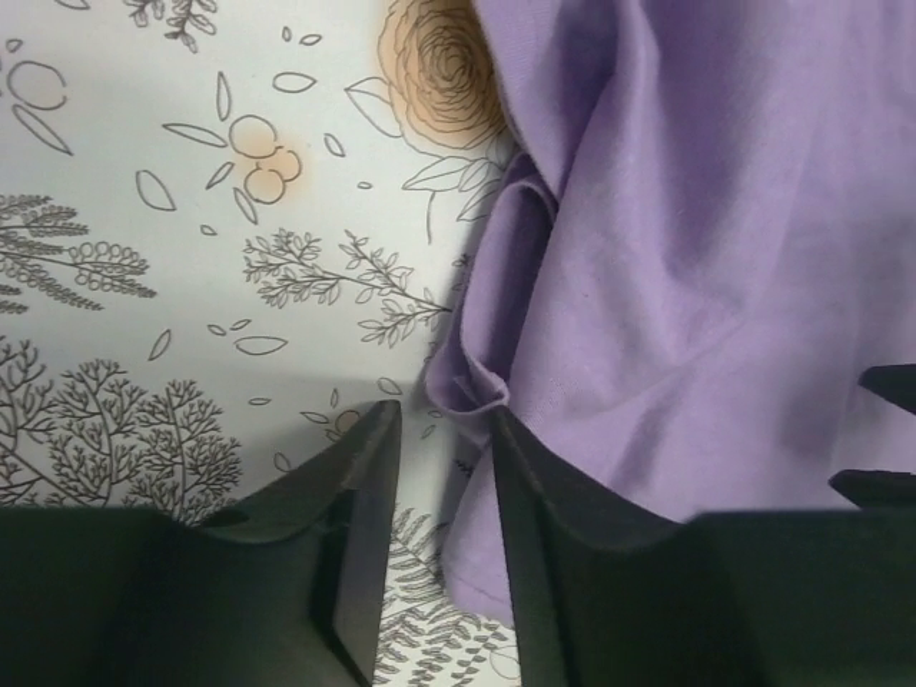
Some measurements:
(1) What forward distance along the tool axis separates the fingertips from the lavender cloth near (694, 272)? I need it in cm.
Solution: 3.4 centimetres in the pointing direction.
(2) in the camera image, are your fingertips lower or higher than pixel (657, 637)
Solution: The fingertips are higher in the camera image.
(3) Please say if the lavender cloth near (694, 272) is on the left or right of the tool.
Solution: It's right for the lavender cloth near (694, 272).
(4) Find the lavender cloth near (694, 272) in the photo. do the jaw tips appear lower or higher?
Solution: The jaw tips are lower in the photo.
